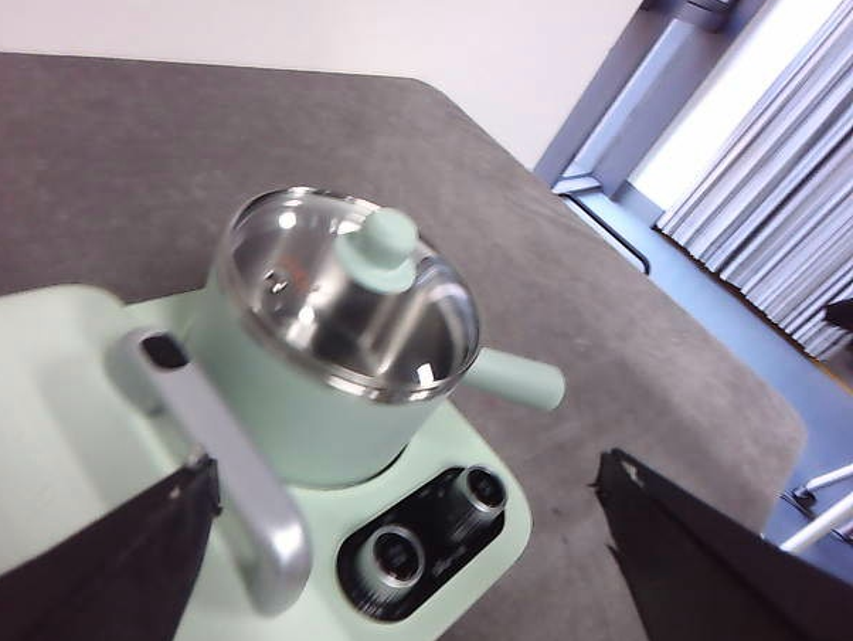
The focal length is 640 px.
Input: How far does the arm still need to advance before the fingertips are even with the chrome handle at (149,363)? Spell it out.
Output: Sixteen centimetres.
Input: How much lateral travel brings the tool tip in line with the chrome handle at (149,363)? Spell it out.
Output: Twelve centimetres left.
